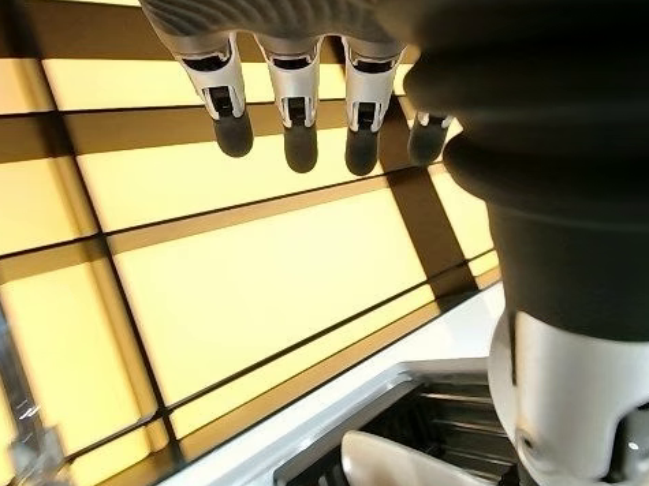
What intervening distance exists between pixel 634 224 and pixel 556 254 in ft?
0.038

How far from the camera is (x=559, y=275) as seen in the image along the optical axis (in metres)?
0.069

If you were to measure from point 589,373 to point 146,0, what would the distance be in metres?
0.107

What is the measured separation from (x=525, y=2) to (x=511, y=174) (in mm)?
23

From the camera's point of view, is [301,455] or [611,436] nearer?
[611,436]

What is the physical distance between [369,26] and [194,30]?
0.036 metres

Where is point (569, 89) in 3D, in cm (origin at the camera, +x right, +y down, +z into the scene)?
(3.0, -1.9, 5.3)

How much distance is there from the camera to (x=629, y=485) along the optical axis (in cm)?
8.9

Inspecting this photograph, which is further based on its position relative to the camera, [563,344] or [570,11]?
[563,344]

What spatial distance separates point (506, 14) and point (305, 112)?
129 mm

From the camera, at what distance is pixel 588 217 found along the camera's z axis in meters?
0.059

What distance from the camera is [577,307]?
0.232ft

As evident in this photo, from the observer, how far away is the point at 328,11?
79mm

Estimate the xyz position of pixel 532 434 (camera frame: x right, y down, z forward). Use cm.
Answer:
(4.4, 4.0, 9.1)

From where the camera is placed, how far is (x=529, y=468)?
0.099 metres

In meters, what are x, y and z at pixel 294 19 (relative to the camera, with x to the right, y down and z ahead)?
(-0.006, -0.043, 0.082)

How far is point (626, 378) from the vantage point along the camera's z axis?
0.074m

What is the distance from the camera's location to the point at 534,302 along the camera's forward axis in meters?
0.075

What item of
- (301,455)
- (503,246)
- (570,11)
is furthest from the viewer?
(301,455)

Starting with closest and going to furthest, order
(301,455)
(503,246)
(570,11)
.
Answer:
(570,11) < (503,246) < (301,455)

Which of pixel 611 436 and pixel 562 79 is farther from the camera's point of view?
pixel 611 436

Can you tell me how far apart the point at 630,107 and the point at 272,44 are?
8.6cm

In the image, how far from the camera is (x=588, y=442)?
0.281 ft
